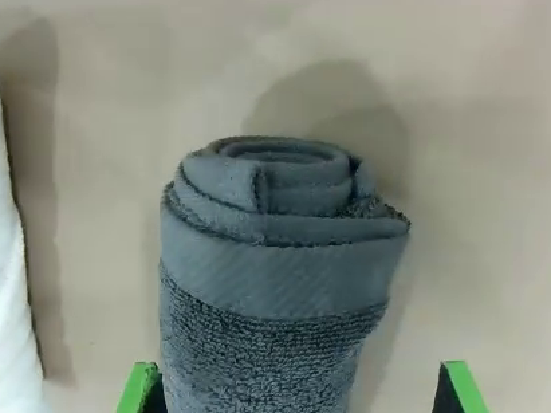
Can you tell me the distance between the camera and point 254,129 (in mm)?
194

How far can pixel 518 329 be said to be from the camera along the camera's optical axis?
0.611 feet

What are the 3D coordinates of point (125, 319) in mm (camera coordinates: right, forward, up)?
(-81, 247, -59)

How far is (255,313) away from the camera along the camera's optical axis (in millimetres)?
131

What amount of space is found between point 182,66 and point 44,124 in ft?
0.273

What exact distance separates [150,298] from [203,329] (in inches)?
4.25

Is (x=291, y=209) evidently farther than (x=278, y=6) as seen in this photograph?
No

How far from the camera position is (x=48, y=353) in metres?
0.278

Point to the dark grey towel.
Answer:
(264,362)

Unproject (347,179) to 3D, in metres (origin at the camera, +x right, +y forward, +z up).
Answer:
(0.021, 0.142, 0.008)

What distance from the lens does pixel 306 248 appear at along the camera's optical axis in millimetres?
126

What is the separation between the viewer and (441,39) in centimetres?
16.2

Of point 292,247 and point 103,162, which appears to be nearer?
point 292,247

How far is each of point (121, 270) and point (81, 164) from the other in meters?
0.056

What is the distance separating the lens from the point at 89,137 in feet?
0.715

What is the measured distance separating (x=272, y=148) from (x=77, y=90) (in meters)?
0.111

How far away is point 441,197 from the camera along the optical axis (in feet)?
0.590

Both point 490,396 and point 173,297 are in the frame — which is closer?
point 173,297
